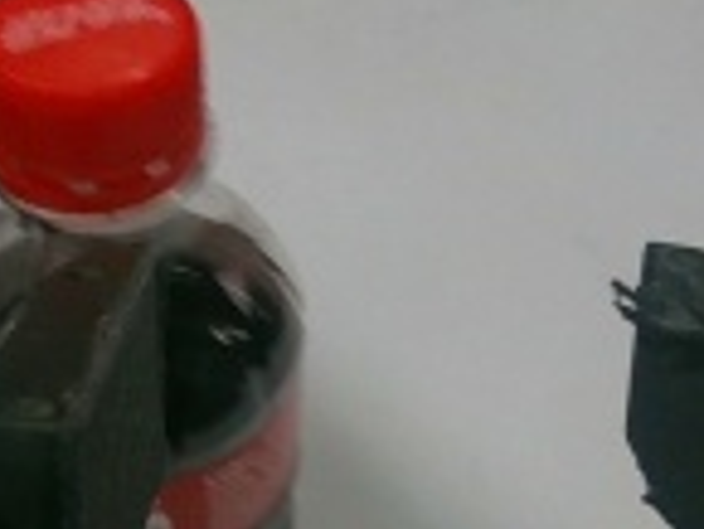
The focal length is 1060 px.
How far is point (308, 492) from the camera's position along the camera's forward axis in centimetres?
30.3

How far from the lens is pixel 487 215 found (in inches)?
15.03

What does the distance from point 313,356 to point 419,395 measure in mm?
36

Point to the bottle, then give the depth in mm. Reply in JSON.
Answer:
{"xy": [211, 361], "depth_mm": 161}

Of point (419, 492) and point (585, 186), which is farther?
point (585, 186)

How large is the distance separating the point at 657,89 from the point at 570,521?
206mm

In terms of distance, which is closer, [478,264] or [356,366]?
[356,366]

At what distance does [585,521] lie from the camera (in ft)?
0.99

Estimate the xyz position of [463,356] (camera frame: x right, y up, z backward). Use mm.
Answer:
(35, -29, -339)

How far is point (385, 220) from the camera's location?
1.238 ft

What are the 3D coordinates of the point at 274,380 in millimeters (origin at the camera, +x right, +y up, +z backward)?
(-13, -19, -171)

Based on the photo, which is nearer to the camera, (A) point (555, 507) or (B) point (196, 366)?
(B) point (196, 366)

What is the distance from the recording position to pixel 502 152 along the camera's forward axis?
40.5 cm

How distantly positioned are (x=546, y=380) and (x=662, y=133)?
0.440 ft

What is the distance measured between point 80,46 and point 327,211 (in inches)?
9.79

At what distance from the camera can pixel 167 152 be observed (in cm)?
14.0

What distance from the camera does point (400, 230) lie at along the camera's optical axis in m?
0.38

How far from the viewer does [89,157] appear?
0.439ft
